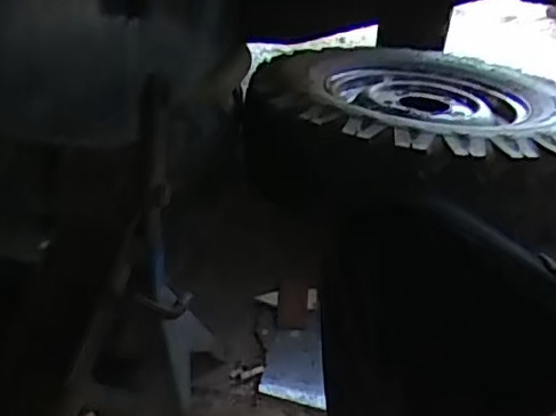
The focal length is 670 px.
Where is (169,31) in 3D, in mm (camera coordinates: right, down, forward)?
(-136, -221, 830)

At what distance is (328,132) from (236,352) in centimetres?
42.0

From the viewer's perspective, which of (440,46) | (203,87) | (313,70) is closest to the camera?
(203,87)

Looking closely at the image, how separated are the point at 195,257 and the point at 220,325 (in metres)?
0.338

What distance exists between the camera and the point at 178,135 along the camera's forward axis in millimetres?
1135

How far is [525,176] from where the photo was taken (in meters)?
1.118

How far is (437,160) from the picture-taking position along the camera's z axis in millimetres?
1118

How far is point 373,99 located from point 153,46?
671 millimetres

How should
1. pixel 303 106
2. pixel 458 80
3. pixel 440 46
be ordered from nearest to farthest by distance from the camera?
pixel 303 106, pixel 458 80, pixel 440 46

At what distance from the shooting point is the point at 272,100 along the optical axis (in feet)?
3.886

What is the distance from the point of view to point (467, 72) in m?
1.586

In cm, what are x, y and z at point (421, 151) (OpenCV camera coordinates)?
(24.4, -9.7, 113.1)

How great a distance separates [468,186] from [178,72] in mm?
508

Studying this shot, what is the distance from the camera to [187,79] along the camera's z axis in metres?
0.979

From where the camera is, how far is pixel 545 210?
113.3cm

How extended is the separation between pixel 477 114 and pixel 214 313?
2.467ft

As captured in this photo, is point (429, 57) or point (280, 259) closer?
point (280, 259)

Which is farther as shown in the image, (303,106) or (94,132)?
(303,106)

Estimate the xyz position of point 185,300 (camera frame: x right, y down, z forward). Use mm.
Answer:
(-112, 112, 805)

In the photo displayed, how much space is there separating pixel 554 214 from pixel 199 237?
2.098ft

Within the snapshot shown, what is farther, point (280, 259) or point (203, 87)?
point (280, 259)

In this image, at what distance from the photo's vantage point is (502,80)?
1527 mm

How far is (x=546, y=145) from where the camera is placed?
3.809 ft
